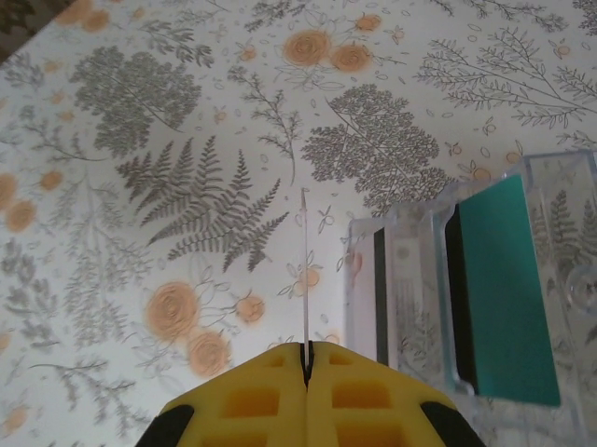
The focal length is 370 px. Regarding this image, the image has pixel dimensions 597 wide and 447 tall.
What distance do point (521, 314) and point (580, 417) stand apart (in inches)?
3.72

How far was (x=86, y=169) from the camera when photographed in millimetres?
314

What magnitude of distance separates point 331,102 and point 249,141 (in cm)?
7.1

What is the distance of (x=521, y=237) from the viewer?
13.7cm

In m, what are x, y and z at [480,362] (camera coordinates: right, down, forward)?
(0.074, 0.058, 0.149)

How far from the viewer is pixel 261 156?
0.28 metres

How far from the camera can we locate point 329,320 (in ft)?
0.75

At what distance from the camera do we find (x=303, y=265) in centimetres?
24.5

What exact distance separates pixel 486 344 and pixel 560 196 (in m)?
0.14

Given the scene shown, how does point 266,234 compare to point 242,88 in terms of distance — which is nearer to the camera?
point 266,234

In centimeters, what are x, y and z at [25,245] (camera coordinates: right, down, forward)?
(-22.8, 1.8, 29.8)

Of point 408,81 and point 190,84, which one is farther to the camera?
point 190,84

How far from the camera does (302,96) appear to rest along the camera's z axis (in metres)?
0.29

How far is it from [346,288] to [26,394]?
23.6 centimetres

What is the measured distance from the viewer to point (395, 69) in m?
0.28

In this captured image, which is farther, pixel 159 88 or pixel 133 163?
pixel 159 88

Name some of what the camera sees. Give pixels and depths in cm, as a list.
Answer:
- thin card (305, 270): 24.3 cm
- teal card (504, 290): 14.1 cm

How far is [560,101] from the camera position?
0.812 feet
